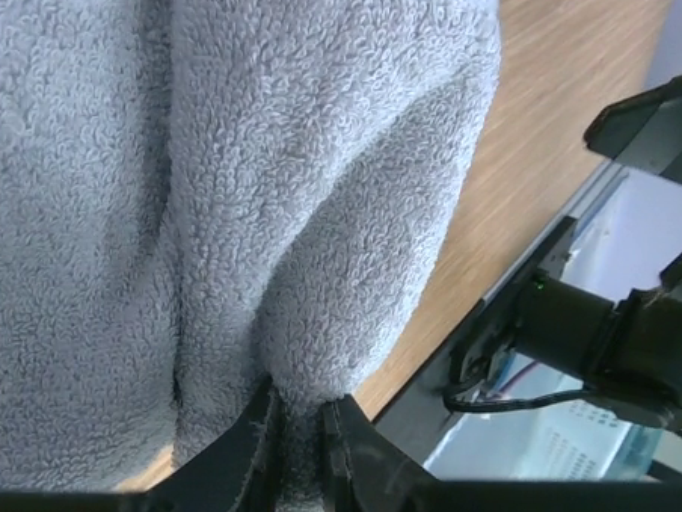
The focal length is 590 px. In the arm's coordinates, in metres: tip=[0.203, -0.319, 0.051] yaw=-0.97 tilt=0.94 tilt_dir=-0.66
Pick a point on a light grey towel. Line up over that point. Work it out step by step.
Light grey towel: at (145, 180)
Going straight down, the gripper lands at: (190, 325)
Error right in the picture ≈ -0.009 m
Error up in the picture ≈ 0.047 m
Picture right, in the arm's axes = (cos(yaw), sin(yaw)) = (cos(-0.97), sin(-0.97)) = (0.565, -0.825)
Picture up, in the arm's axes = (-sin(yaw), cos(yaw)) = (0.825, 0.565)
Move = error right × picture right + error up × picture up = -0.009 × (0.565, -0.825) + 0.047 × (0.825, 0.565) = (0.034, 0.034) m
Target = tip + move = (0.203, -0.319) + (0.034, 0.034) = (0.237, -0.285) m
Distance to move = √(0.034² + 0.034²) = 0.048 m
Lined up before the move (within 0.02 m)? 0.048 ≥ 0.02, so no
